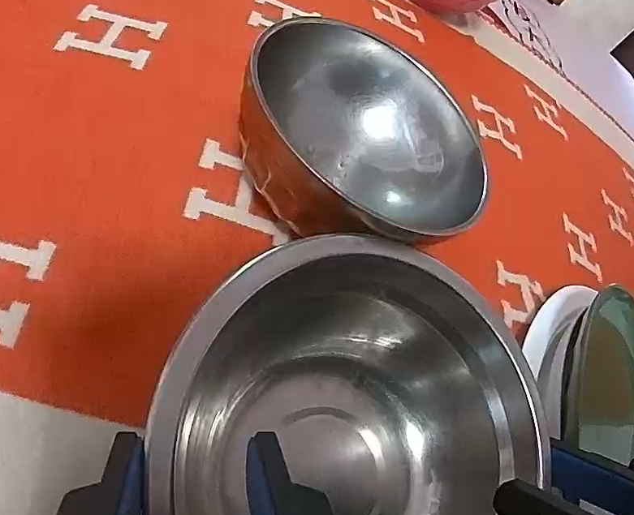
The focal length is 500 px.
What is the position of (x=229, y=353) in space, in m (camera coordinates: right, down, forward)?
(-0.026, 0.029, 0.149)

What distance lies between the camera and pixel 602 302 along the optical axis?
234 millimetres

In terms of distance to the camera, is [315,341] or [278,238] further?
[278,238]

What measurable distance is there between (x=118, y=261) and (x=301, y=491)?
0.378ft

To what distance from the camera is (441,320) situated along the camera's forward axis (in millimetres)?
185

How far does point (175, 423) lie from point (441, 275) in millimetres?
107

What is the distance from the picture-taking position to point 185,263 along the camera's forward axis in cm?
18.6

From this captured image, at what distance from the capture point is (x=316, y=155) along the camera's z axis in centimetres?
19.7

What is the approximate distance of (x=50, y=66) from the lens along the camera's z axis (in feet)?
0.652

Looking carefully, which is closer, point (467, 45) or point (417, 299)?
point (417, 299)

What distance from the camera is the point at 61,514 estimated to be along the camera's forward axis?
0.250 ft

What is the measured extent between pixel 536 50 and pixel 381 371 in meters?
0.496

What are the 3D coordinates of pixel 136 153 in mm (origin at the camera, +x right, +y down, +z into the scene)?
(-73, -45, 198)

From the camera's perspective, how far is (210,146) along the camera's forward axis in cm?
21.8

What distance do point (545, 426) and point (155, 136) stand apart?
199 mm

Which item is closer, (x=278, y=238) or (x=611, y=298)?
(x=278, y=238)

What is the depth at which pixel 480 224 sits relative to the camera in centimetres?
28.7

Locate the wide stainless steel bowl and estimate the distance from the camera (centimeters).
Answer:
(356,390), 18.8 centimeters
